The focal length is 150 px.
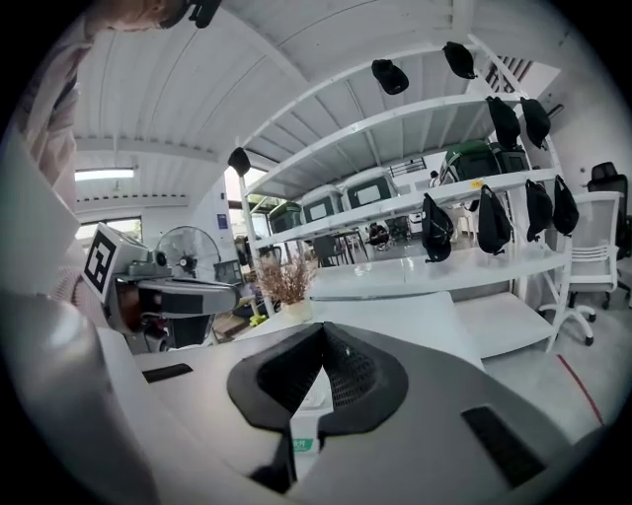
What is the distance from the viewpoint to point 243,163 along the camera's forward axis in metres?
0.980

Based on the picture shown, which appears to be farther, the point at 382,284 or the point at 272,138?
the point at 272,138

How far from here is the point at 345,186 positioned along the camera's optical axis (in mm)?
836

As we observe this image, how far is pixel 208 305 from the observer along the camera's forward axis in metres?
0.118

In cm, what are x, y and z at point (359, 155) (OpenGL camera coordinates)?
(26.4, 67.4, -92.1)

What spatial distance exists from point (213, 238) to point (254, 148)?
3.423 meters

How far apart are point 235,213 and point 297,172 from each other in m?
4.407

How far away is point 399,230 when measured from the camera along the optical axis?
17.645ft

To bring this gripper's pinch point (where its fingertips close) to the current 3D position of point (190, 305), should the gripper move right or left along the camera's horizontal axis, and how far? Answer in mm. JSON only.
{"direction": "left", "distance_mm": 115}

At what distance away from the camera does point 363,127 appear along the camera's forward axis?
588 millimetres

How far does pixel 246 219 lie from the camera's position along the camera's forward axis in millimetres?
1074

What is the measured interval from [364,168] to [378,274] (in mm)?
901

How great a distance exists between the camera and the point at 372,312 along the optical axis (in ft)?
1.517

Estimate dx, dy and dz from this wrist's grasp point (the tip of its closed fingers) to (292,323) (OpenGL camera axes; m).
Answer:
(-0.097, -0.199, -0.385)

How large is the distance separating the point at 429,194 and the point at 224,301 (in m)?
0.704

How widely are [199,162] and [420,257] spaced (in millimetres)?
3377

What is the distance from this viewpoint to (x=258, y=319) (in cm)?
82.1

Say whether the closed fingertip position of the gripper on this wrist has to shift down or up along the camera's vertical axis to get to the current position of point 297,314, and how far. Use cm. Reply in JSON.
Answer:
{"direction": "down", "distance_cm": 16.1}

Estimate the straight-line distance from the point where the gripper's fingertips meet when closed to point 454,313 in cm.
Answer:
43.6

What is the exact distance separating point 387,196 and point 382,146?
40.1 centimetres

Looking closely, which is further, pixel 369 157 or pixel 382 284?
pixel 369 157

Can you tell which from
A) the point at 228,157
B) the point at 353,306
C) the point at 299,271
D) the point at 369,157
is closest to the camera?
the point at 299,271

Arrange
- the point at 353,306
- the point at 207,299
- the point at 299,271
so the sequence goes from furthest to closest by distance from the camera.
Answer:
the point at 353,306
the point at 299,271
the point at 207,299

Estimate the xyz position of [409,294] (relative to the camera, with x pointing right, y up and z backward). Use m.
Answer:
(0.406, -0.200, -0.624)

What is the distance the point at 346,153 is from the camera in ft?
2.856

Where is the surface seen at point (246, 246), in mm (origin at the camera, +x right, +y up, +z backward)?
(-2377, 174, -4380)

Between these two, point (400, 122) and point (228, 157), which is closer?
point (400, 122)
